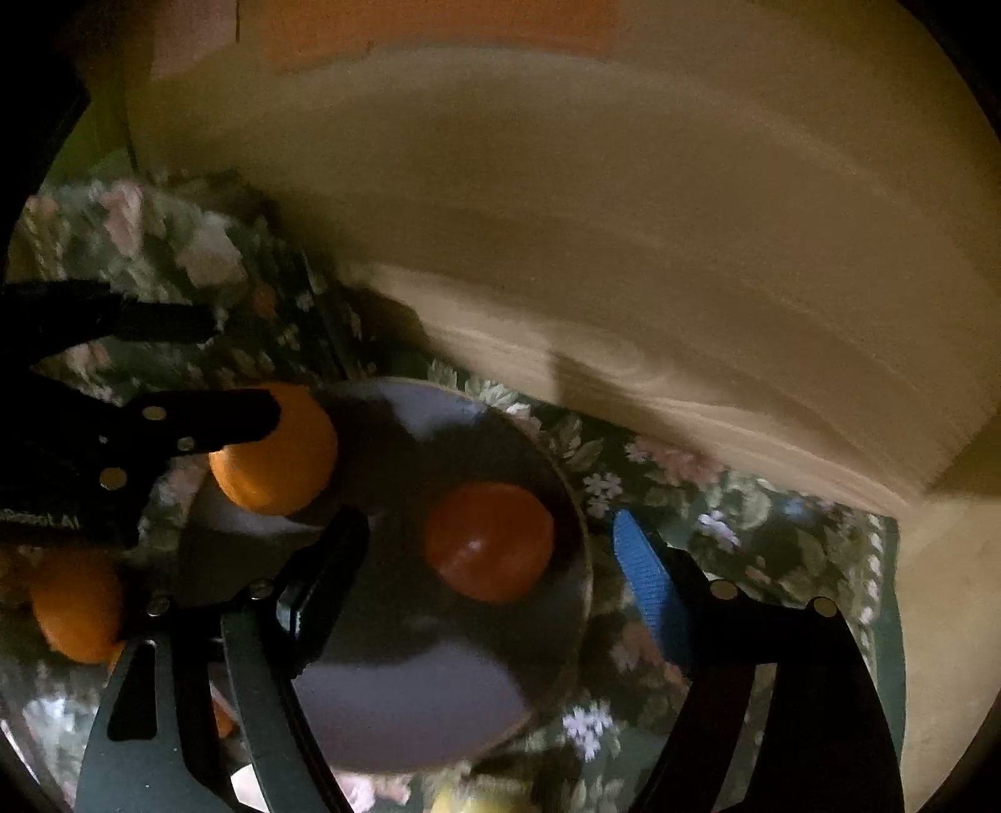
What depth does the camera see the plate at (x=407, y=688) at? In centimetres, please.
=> It's roughly 12.8 centimetres from the lens.
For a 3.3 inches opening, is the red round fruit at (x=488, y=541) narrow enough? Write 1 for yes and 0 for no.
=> 1
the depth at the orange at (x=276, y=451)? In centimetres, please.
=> Roughly 14.5 centimetres.
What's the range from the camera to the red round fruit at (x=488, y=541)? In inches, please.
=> 5.3 inches.
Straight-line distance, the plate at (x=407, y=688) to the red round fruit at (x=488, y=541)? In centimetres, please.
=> I get 7.5 centimetres.
